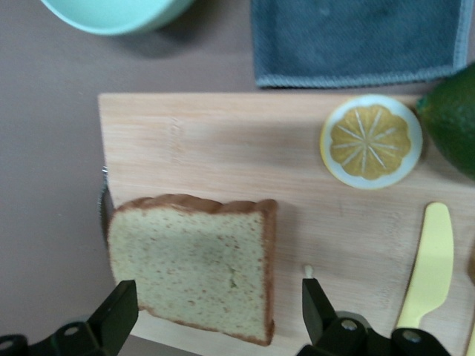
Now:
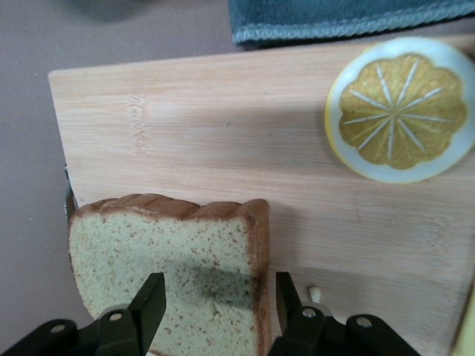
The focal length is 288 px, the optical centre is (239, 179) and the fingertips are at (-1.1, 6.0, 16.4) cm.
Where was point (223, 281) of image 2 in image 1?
[241, 260]
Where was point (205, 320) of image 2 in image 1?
[224, 292]
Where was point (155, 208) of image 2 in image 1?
[189, 204]
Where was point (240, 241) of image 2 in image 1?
[256, 229]
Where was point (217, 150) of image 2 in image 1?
[238, 162]
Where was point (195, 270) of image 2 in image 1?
[219, 252]
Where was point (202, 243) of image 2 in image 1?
[226, 231]
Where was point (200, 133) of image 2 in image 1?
[226, 149]
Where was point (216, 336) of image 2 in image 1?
[232, 304]
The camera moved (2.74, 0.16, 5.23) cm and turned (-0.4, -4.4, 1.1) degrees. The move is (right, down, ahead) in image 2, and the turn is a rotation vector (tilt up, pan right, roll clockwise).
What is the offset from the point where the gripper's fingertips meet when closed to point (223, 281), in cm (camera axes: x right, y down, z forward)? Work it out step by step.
Match in image 1: (241, 260)
Lens distortion: small
Corrected for the turn = (241, 260) rotated by (0.4, 4.4, -1.1) degrees = (265, 258)
Shift in x = 265 - 223 = 42 px
Pixels from centre = 265 - 239 = 26 px
Depth = (focal length · move right - pixels from centre · move ahead) / shift = (288 · 2.74 - 26 · 5.23) / 42 = (789.12 - 135.98) / 42 = 653.14 / 42 = 15.6 cm
Right of the camera = (x - centre x) · depth / focal length = (223 - 239) · 15.6 / 288 = -0.9 cm
Down from the camera = (y - centre y) · depth / focal length = (281 - 179) · 15.6 / 288 = 5.5 cm
Offset = (right, down, depth) - fingertips = (-0.9, 5.5, 15.6) - (-1.1, 6.0, 16.4) = (0.2, -0.5, -0.8) cm
Between the fingers? yes
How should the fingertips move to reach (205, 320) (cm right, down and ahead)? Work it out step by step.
Match in image 1: (224, 292)
Lens distortion: small
Corrected for the turn = (224, 292) rotated by (0.4, 4.4, -1.1) degrees = (248, 290)
Shift in x = 248 - 205 = 43 px
Pixels from centre = 248 - 239 = 9 px
Depth = (focal length · move right - pixels from centre · move ahead) / shift = (288 · 2.74 - 9 · 5.23) / 43 = (789.12 - 47.07) / 43 = 742.05 / 43 = 17.3 cm
Right of the camera = (x - centre x) · depth / focal length = (205 - 239) · 17.3 / 288 = -2.0 cm
Down from the camera = (y - centre y) · depth / focal length = (320 - 179) · 17.3 / 288 = 8.5 cm
Offset = (right, down, depth) - fingertips = (-2.0, 8.5, 17.3) - (-1.1, 6.0, 16.4) = (-0.9, 2.5, 0.9) cm
Between the fingers? no
